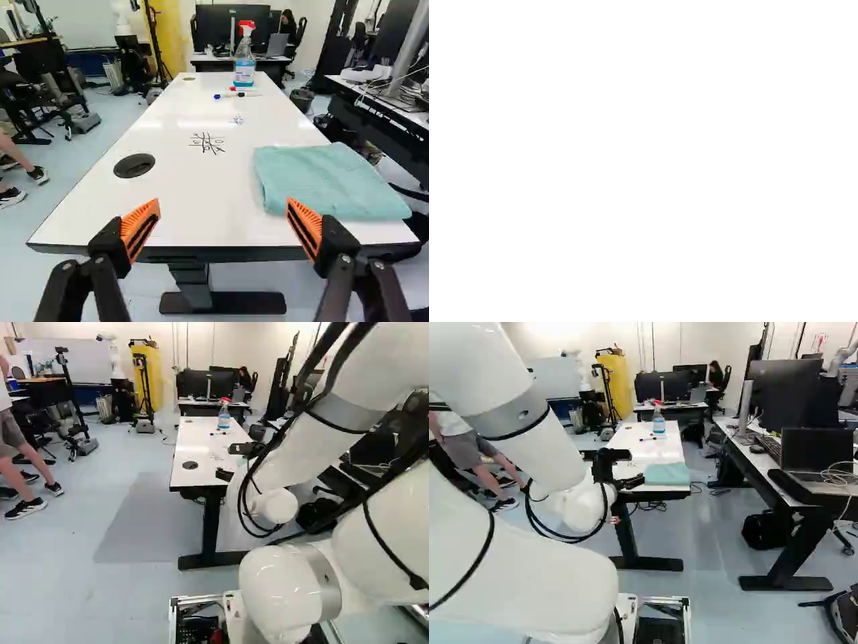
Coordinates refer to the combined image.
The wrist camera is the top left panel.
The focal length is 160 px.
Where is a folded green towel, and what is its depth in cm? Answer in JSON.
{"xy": [322, 177], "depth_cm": 31.1}
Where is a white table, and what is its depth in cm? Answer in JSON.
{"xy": [195, 195], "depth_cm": 30.3}
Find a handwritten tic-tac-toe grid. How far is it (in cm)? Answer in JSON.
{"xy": [207, 142], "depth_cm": 44.6}
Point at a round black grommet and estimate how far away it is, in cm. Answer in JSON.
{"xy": [134, 166], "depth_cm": 36.7}
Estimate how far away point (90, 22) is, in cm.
315.5
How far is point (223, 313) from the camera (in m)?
0.695
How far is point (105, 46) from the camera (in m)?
3.425
